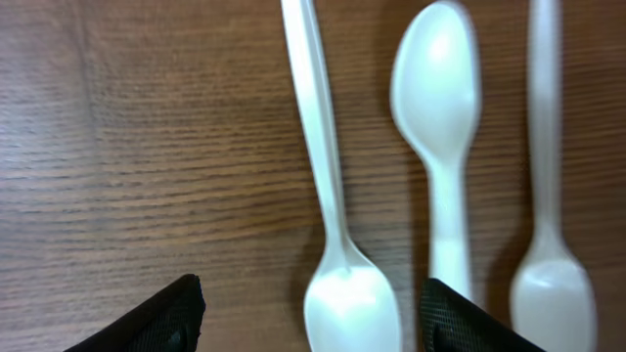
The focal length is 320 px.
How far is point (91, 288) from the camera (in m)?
0.12
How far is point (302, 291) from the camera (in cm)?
12.9
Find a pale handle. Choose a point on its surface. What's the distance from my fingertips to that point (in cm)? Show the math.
Where the fingertips would meet: pixel (309, 291), depth ~ 9.5 cm
Pale handle: pixel (451, 262), depth ~ 12.9 cm
Forward = object depth - fingertip depth = 12.9 - 9.5 = 3.4 cm
Right of the fingertips ~ 5.8 cm
Down from the fingertips ~ 0.1 cm
Total distance = sqrt(forward**2 + right**2 + down**2) = sqrt(3.4**2 + 5.8**2 + 0.1**2) = 6.7 cm
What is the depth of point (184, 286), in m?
0.08
